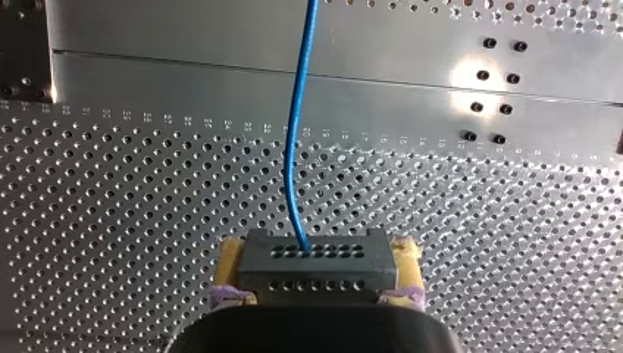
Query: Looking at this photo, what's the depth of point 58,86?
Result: 432 millimeters
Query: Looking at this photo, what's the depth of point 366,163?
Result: 460 millimeters
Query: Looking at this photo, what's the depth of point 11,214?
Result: 471 millimeters
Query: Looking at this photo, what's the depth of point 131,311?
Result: 511 millimeters
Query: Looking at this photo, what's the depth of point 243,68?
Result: 433 millimeters
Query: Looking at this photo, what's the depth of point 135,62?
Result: 427 millimeters
